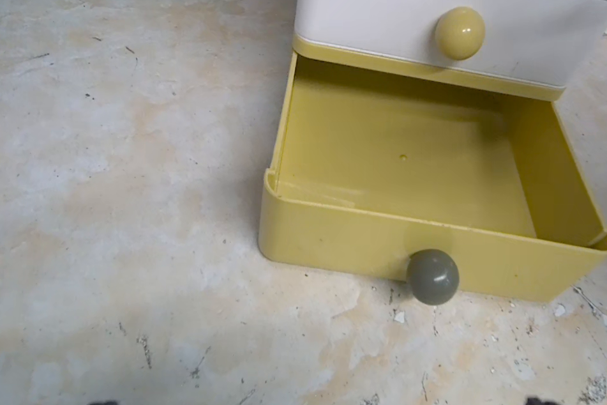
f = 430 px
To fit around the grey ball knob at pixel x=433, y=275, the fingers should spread 2.7 cm.
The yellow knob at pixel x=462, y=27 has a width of 2.8 cm.
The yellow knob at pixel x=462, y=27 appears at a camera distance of 24.8 cm.
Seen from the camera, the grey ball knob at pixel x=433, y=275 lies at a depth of 22.9 cm.
